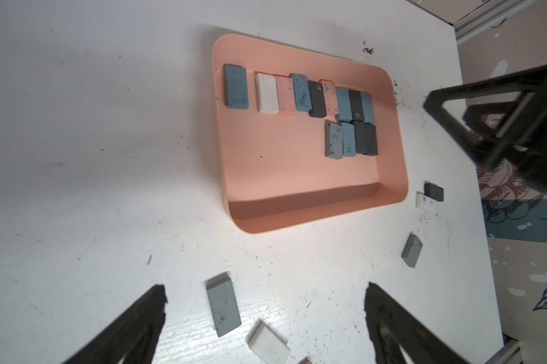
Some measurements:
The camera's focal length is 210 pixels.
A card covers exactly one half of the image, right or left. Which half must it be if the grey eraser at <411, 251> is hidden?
right
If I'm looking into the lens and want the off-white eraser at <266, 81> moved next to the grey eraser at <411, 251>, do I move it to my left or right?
left
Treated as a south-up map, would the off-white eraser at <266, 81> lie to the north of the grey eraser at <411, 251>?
no
